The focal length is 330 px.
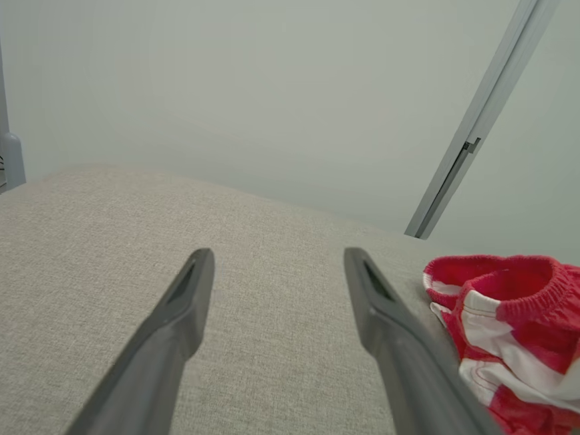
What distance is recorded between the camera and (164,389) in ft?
0.209

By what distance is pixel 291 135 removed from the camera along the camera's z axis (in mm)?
716

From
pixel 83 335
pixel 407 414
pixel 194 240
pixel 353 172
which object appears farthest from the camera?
pixel 353 172

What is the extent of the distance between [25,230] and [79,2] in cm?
56.3

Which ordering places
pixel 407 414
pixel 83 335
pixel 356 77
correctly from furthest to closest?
pixel 356 77 → pixel 83 335 → pixel 407 414

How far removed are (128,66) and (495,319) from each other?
75.1 centimetres

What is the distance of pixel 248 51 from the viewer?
65.0cm

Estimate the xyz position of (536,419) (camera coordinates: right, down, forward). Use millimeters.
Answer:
(164, 135, 206)

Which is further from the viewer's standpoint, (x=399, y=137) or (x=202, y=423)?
(x=399, y=137)

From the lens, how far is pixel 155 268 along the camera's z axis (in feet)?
0.901

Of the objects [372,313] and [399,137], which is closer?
[372,313]

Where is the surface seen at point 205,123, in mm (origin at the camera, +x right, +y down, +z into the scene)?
(-183, -201, 714)

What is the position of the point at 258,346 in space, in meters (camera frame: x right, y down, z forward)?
(-0.023, 0.093, 0.230)

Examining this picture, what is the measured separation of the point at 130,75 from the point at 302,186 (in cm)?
42.9

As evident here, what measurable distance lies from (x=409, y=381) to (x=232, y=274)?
0.241 meters

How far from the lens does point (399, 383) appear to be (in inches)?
2.53

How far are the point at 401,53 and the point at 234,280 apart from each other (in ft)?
1.894

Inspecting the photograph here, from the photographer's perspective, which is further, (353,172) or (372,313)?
(353,172)

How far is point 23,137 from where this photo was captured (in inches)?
29.42

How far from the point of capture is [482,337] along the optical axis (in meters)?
0.241

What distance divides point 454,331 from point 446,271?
0.066 m

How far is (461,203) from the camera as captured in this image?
77.5cm

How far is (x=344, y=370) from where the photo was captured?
9.01 inches
